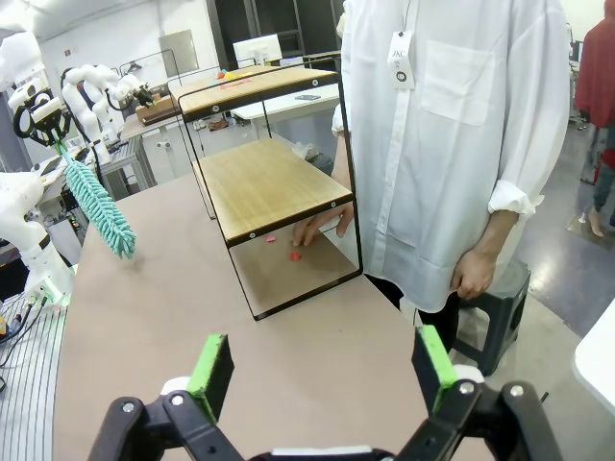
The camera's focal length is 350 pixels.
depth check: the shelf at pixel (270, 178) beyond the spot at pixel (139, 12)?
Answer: nope
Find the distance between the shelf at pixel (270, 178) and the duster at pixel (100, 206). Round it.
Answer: 41 centimetres
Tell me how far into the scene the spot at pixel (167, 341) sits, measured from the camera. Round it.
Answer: 54 centimetres
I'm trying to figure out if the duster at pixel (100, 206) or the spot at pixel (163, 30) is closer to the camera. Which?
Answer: the duster at pixel (100, 206)
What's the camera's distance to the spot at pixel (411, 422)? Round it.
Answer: 37 centimetres
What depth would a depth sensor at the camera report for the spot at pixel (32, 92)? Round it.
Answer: 56 centimetres
